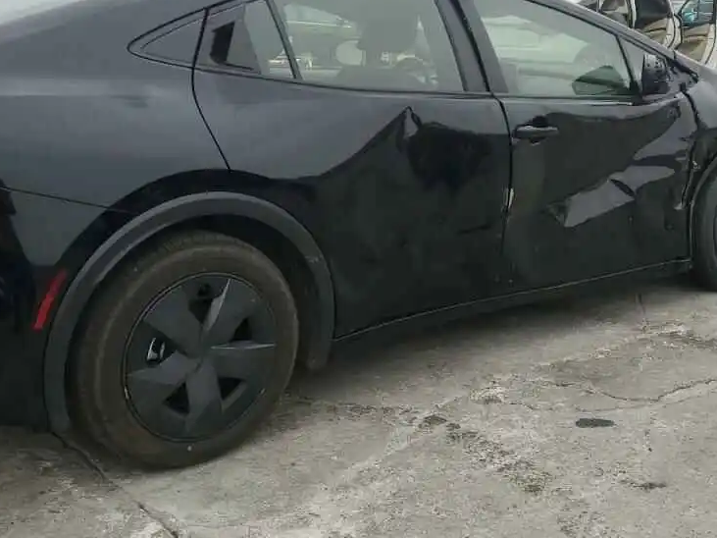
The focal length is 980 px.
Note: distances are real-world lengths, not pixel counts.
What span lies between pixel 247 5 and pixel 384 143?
593mm

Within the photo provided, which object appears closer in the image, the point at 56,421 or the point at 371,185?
the point at 56,421

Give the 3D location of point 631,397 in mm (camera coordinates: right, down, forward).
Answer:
(940, 441, 3382)

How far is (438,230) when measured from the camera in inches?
128

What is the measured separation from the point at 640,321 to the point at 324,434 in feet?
5.66

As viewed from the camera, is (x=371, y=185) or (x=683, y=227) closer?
(x=371, y=185)

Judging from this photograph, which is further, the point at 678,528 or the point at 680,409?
the point at 680,409

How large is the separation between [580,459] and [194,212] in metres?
1.34

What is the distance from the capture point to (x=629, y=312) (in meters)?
4.30

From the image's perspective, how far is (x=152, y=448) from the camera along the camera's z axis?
273 cm

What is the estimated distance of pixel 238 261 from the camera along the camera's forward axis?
9.09 ft

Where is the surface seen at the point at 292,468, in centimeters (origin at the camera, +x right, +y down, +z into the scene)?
(-19, 58, 287)

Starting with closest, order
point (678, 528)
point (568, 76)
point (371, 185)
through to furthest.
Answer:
1. point (678, 528)
2. point (371, 185)
3. point (568, 76)

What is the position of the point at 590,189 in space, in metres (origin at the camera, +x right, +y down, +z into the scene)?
(0.88, -0.30, 3.71)

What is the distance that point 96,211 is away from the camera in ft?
8.22

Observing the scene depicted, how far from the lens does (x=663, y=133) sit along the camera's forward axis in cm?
399

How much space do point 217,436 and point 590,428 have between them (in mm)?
1185

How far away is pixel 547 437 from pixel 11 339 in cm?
162

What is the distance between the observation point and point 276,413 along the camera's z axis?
3248 mm

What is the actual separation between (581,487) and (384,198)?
1.05m

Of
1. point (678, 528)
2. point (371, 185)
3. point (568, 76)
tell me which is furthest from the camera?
point (568, 76)

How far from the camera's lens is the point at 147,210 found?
8.47ft

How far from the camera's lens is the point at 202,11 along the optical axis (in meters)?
2.83
